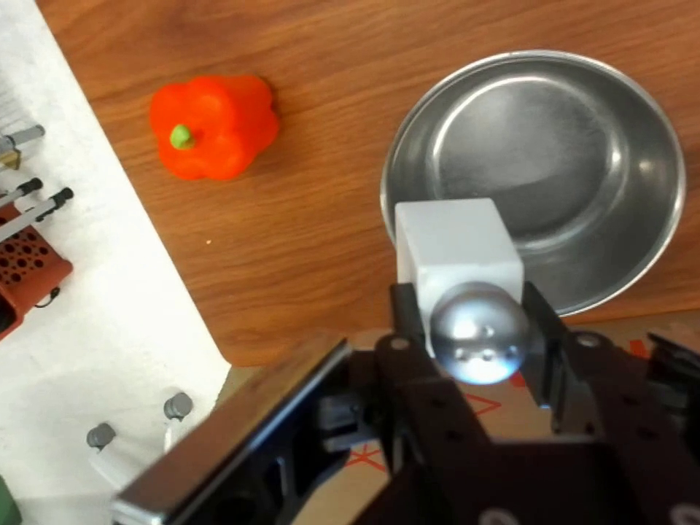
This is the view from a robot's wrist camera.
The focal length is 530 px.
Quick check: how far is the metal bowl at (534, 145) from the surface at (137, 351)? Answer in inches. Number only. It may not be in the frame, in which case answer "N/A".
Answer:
58.4
